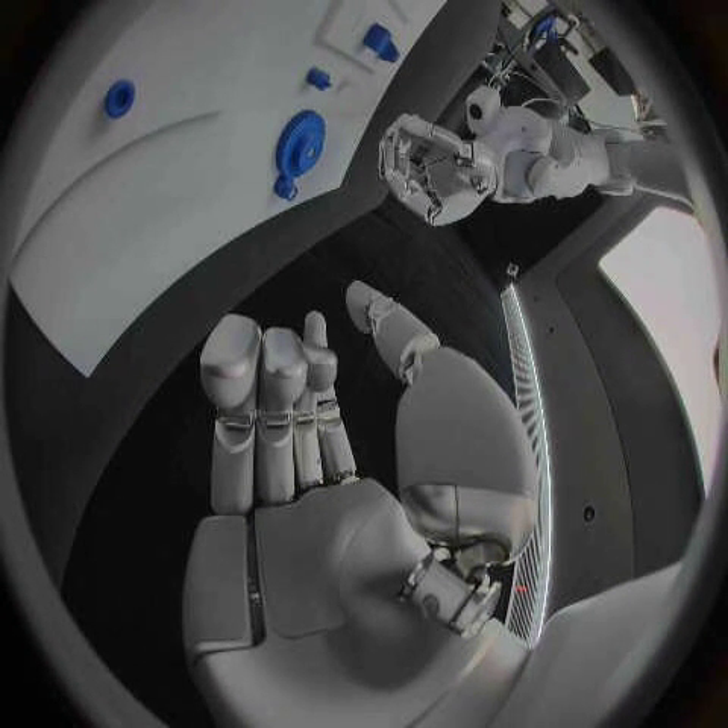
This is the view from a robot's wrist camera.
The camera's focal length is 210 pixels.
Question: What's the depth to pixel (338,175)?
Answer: Its depth is about 27.0 centimetres.

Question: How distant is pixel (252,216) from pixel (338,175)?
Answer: Estimated: 17.2 centimetres.

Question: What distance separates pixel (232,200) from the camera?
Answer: The camera is 13.4 centimetres from pixel (232,200).

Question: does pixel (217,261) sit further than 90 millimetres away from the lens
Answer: yes

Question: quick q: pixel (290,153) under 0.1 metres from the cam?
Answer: no

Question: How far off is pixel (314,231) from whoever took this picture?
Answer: Depth: 35.7 centimetres.

